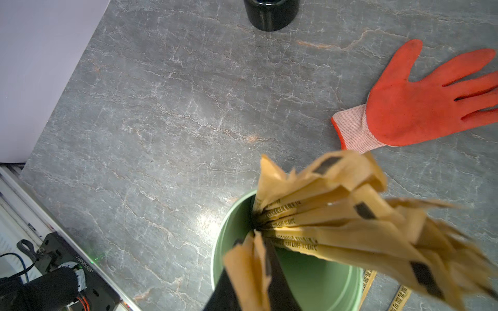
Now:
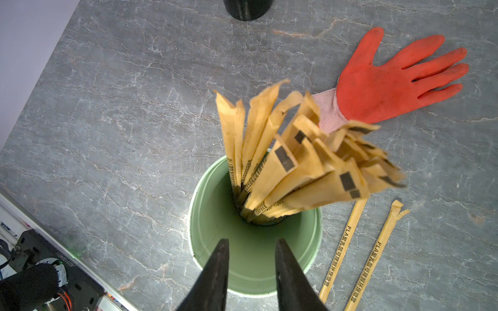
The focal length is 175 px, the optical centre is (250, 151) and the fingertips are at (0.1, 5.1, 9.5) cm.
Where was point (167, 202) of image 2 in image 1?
[184, 215]
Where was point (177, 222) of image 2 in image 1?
[192, 236]
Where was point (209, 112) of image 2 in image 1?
[228, 126]
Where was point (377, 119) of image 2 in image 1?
[412, 141]
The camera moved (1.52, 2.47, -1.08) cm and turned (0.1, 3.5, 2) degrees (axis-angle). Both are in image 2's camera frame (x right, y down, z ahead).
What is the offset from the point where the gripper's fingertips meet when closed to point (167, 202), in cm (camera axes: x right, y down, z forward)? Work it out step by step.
In image 1: (184, 215)
Lens distortion: small
Without the rotation = (184, 215) rotated by (-0.1, -3.5, -2) degrees = (174, 219)
Parallax in y = 219 − 202 = 17 px
Pixels from centre = 219 − 151 = 68 px
Depth = (focal length × move down − pixels from centre × move ahead) ÷ parallax = (175 × 2.47 − 68 × (-1.08)) ÷ 17 = (432.25 − (-73.44)) ÷ 17 = 505.69 ÷ 17 = 29.7 cm
Right of the camera ≈ -14.0 cm
Down from the camera ≈ 8.2 cm
From the fingertips = (right, down, depth) − fingertips = (-14.0, 8.2, 29.7) − (0.1, 5.1, 9.5) = (-14.1, 3.1, 20.2) cm
Is that point where the fingertips would close? no
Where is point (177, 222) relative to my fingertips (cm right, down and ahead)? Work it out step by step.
In image 1: (192, 236)
Lens distortion: small
Without the rotation = (192, 236) rotated by (-0.1, -3.5, -2) degrees = (183, 240)
Parallax in y = 240 − 222 = 18 px
Pixels from centre = 240 − 151 = 89 px
Depth = (focal length × move down − pixels from centre × move ahead) ÷ parallax = (175 × 2.47 − 89 × (-1.08)) ÷ 18 = (432.25 − (-96.12)) ÷ 18 = 528.37 ÷ 18 = 29.4 cm
Right of the camera ≈ -12.3 cm
Down from the camera ≈ 11.2 cm
From the fingertips = (right, down, depth) − fingertips = (-12.3, 11.2, 29.4) − (0.1, 5.1, 9.5) = (-12.4, 6.1, 19.9) cm
Is that point where the fingertips would close? no
